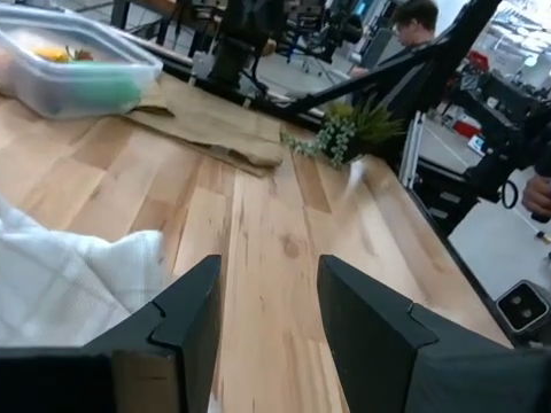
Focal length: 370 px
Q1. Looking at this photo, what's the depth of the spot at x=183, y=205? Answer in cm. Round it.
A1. Roughly 36 cm.

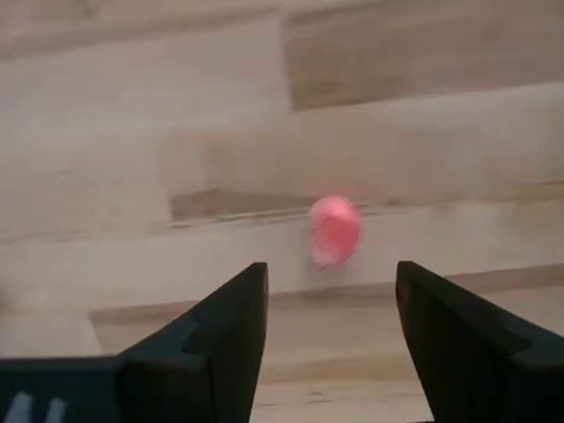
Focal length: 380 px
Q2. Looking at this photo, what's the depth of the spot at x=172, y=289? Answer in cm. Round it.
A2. Roughly 20 cm.

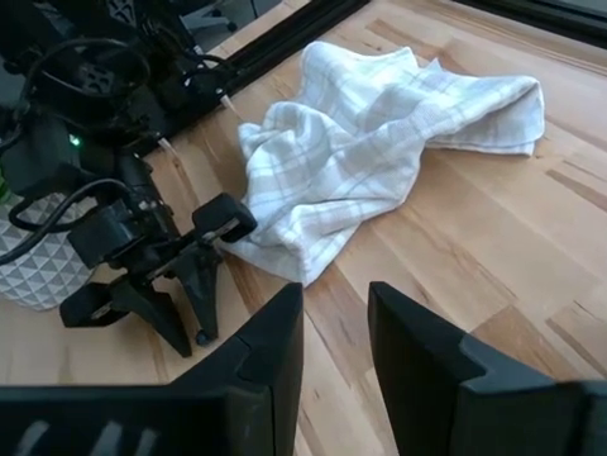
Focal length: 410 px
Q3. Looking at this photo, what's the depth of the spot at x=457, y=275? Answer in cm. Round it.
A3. Roughly 31 cm.

